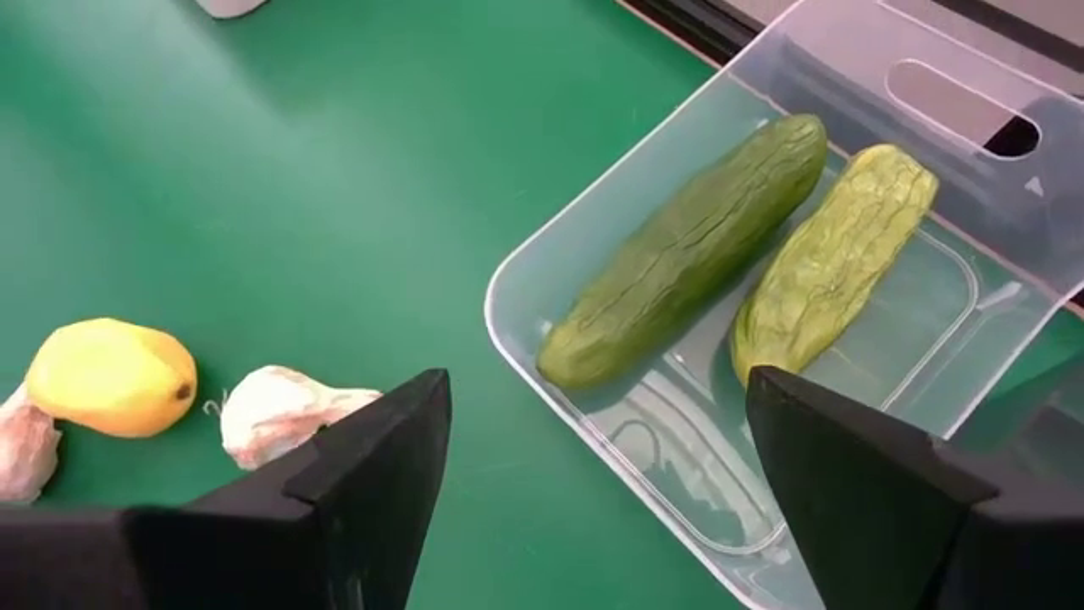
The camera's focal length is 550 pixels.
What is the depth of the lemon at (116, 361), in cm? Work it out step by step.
Real span ≈ 4.7 cm
Endpoints: (99, 430), (126, 322)
Apparent span = √((126 - 99)² + (430 - 322)²) = 111 px
Depth = focal length · real span / apparent span = 550 · 4.7 / 111 = 23.3 cm
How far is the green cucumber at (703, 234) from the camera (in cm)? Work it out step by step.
Real span ≈ 15.9 cm
Endpoints: (557, 385), (816, 118)
Apparent span = √((816 - 557)² + (385 - 118)²) = 372 px
Depth = focal length · real span / apparent span = 550 · 15.9 / 372 = 23.5 cm
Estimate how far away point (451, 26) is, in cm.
34.5
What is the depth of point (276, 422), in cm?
22.3
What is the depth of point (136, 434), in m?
0.242
